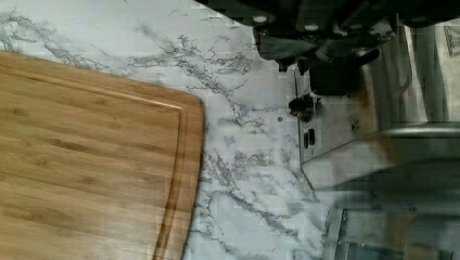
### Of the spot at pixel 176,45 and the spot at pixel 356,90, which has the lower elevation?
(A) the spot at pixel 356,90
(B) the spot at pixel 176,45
B

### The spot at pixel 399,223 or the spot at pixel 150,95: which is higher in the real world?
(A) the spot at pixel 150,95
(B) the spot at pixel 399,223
B

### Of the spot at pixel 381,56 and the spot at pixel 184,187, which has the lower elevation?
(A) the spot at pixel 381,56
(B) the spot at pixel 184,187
B

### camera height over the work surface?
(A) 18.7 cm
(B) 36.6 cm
B

